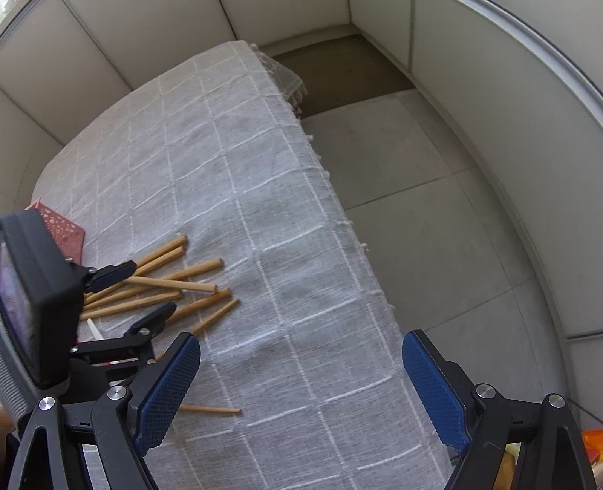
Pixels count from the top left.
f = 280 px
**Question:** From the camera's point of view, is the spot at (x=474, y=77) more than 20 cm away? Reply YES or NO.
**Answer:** YES.

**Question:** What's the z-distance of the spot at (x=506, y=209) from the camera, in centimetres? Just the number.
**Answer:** 47.9

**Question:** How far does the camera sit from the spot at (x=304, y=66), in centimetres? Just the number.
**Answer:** 77.8

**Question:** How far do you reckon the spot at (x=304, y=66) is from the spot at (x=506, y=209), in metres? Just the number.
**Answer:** 0.739

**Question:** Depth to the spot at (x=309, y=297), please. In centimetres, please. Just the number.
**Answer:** 22.7

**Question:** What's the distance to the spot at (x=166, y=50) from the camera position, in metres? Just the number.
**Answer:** 0.628

